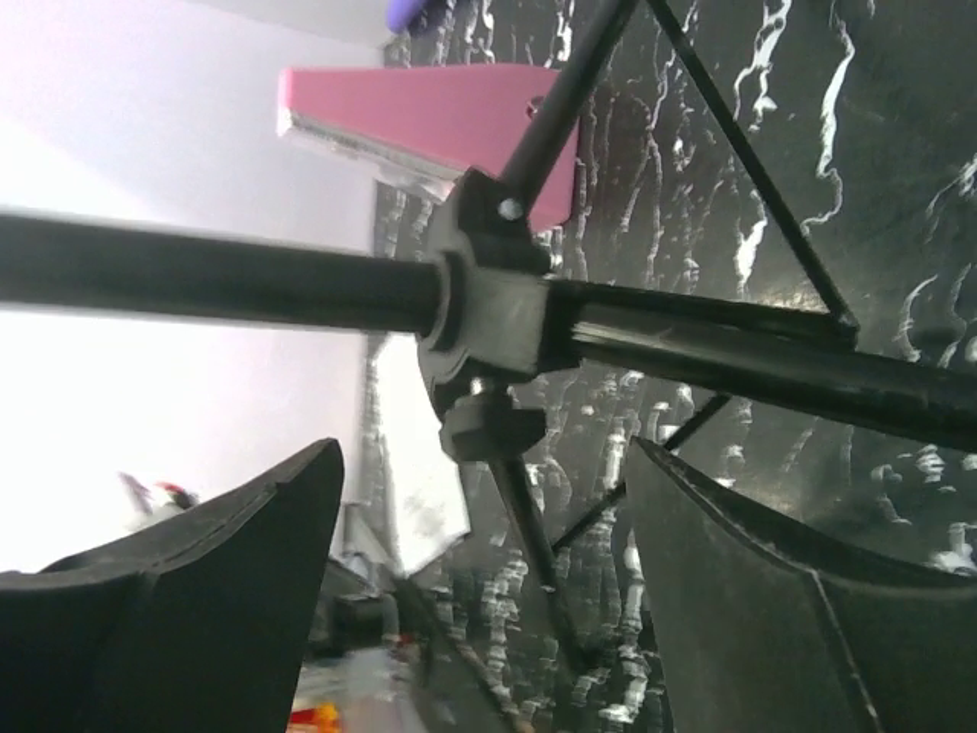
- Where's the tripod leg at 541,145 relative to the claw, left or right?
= right
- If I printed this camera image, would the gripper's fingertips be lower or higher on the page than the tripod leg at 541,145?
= lower
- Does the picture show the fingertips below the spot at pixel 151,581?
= no
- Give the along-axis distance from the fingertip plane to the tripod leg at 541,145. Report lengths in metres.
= 0.086
